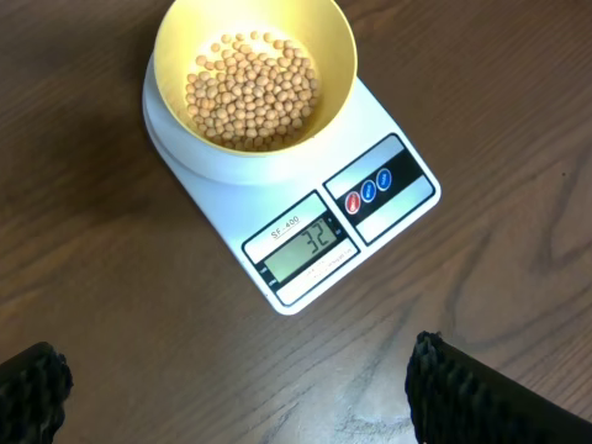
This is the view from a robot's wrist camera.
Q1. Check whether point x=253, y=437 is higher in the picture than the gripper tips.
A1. no

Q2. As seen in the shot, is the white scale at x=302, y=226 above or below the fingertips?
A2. above

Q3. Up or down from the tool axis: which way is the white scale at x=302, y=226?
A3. down

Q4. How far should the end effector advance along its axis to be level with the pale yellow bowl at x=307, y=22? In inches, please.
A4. around 8.6 inches

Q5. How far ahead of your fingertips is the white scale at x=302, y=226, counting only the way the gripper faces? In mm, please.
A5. around 182 millimetres

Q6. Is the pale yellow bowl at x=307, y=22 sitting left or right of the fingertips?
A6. right

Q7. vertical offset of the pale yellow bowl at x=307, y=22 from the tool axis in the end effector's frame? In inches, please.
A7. 2.9 inches up

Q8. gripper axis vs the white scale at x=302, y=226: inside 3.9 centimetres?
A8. no

